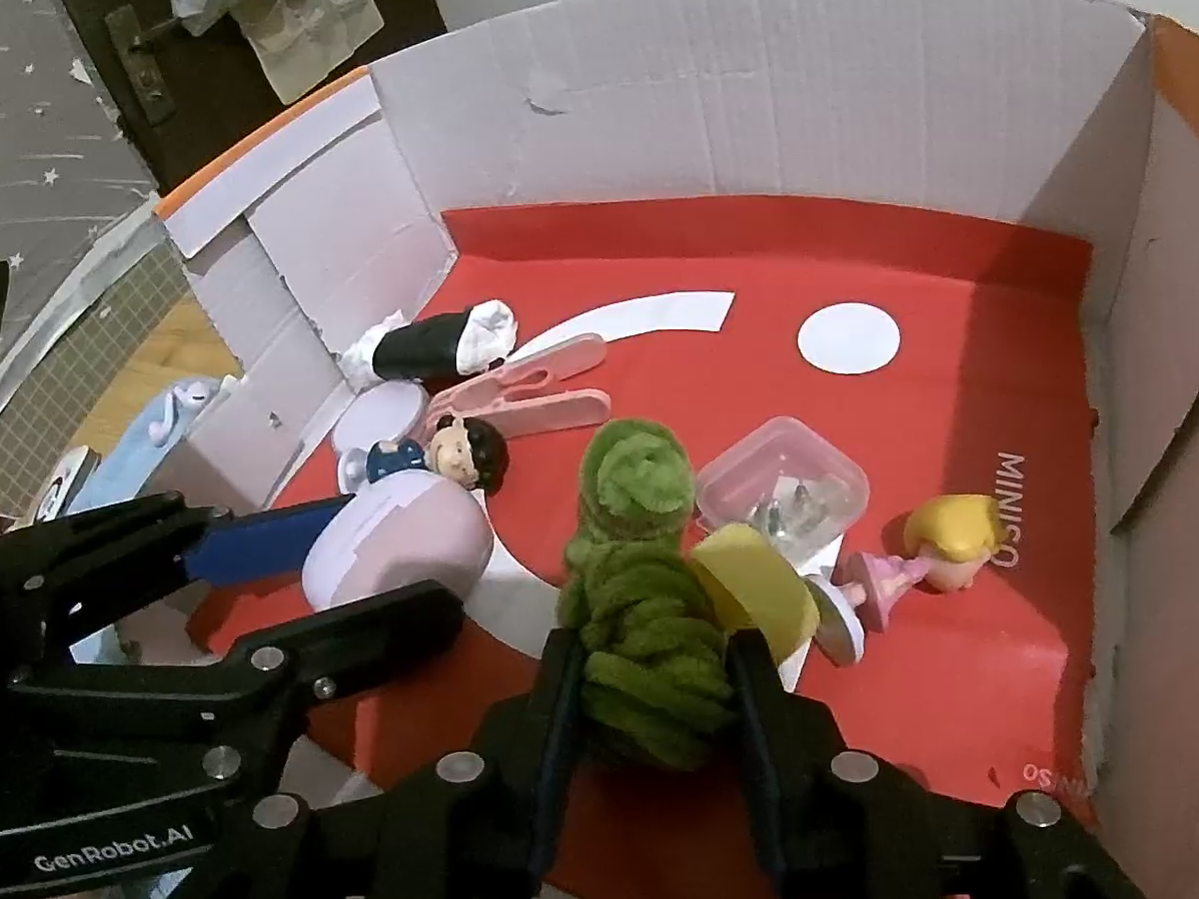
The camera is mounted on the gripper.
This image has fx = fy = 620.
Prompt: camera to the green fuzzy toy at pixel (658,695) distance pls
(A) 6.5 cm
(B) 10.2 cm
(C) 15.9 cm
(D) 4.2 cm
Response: B

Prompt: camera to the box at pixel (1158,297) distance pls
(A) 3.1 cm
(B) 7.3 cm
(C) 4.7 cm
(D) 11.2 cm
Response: D

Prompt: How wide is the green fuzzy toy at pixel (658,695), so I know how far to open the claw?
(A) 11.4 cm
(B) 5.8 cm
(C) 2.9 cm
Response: C

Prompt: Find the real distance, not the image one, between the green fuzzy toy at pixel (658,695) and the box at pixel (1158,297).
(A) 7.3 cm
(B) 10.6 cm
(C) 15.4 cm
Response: C

